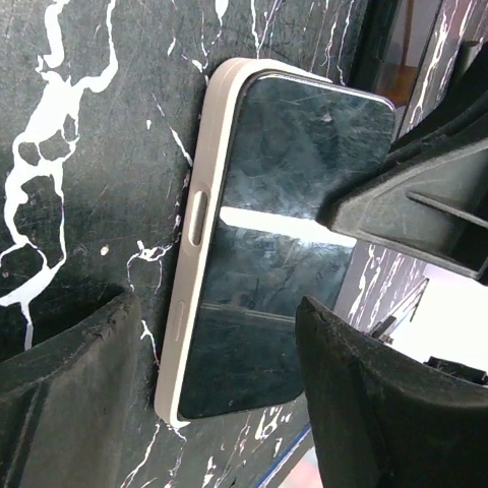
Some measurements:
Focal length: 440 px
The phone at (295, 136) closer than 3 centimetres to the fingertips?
Nope

